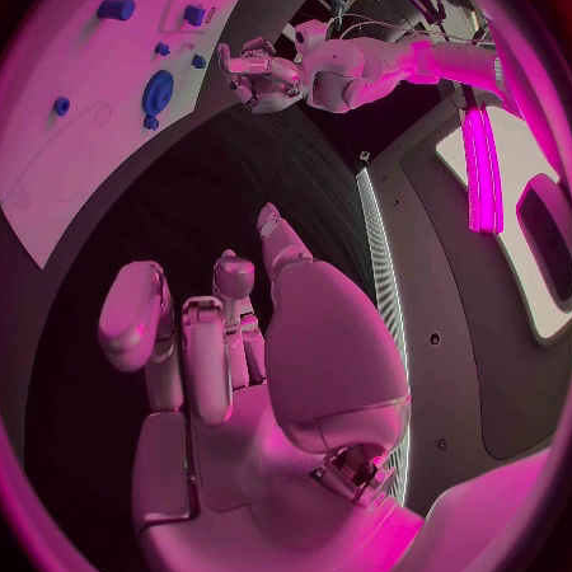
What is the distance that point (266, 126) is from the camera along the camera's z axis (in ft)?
4.226

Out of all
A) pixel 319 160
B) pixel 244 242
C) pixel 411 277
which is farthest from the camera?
pixel 319 160

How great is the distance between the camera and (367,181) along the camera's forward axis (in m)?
2.667

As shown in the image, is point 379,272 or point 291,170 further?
point 379,272

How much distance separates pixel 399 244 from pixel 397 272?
308 mm

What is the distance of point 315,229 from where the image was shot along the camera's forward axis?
1217mm

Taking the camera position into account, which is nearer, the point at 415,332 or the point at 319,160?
the point at 415,332

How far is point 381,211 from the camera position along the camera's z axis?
2.103 meters

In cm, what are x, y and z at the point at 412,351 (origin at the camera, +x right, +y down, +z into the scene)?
(100.6, 41.5, 111.8)

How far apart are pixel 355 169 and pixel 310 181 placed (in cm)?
217.1

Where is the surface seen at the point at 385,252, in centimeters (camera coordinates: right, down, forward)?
(113.9, -30.4, 176.2)

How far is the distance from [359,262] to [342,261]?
33.9 centimetres

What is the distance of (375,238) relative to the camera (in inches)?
77.76

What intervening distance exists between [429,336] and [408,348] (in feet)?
0.606

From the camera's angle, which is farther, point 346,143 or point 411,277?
point 346,143

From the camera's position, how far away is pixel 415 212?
1.616 metres

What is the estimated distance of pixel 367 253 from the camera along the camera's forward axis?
73.25 inches

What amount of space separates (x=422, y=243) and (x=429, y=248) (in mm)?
96

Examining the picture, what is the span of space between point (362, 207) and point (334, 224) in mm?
1332

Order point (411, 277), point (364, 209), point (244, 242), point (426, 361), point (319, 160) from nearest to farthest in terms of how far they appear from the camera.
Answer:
point (244, 242)
point (426, 361)
point (411, 277)
point (319, 160)
point (364, 209)

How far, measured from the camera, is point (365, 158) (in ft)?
9.155

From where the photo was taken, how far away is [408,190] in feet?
5.927

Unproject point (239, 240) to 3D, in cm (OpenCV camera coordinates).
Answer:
(-20.9, -16.4, 74.7)
